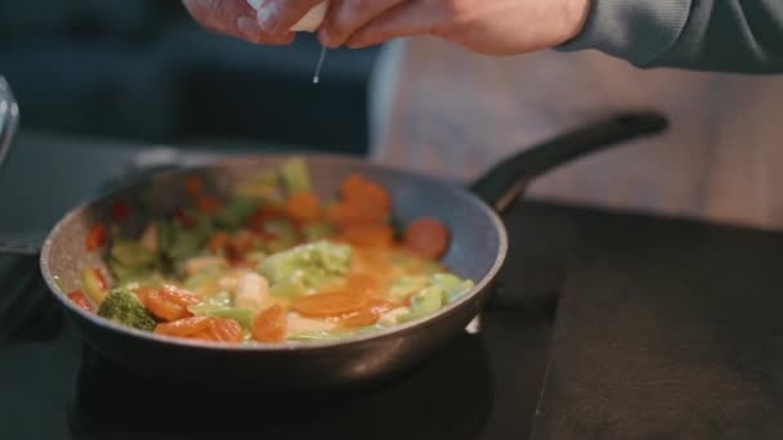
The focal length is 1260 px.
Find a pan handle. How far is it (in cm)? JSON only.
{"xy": [560, 153], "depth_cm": 84.1}
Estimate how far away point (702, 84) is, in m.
0.918
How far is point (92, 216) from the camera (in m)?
0.788
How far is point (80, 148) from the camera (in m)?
1.002
